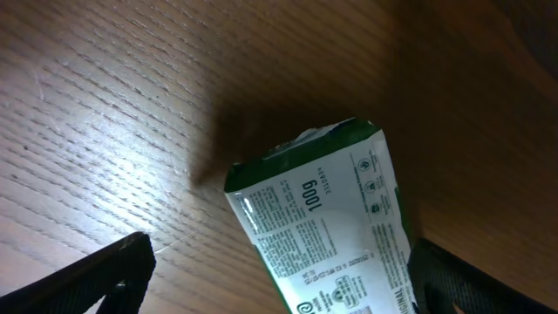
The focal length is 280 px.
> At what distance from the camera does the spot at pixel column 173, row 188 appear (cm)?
It's 12.1 cm away.
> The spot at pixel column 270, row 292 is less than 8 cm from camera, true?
no
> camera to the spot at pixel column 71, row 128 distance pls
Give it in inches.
I'd estimate 4.3 in.
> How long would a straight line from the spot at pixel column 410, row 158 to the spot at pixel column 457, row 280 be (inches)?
The distance is about 2.5 in.
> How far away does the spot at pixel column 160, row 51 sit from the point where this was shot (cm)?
Approximately 10.4 cm.
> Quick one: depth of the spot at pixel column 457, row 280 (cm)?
I'd estimate 7.3 cm.
